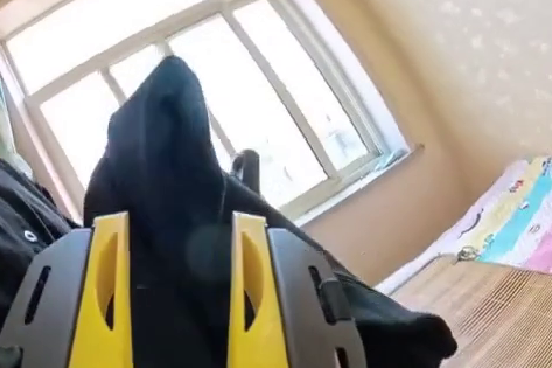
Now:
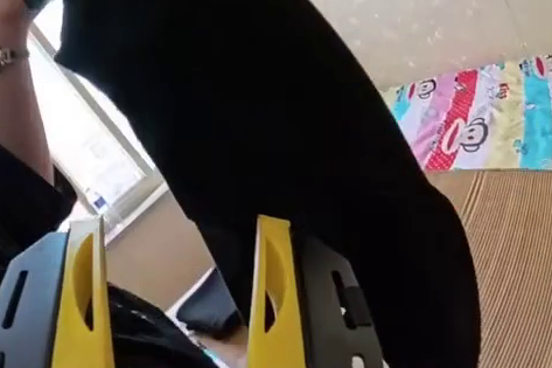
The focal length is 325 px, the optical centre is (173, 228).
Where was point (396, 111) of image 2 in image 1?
[539, 188]
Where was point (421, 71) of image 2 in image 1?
out of view
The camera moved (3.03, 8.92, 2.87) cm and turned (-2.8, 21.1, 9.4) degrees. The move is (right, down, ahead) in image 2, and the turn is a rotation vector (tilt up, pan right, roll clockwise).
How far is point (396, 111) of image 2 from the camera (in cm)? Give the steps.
In image 1: (539, 188)
Lens distortion: too large to triangulate
Depth by eye ≈ 120.8 cm
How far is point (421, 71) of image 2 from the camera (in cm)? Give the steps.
In image 1: out of view, so can't triangulate
Depth by eye ≈ 118.6 cm
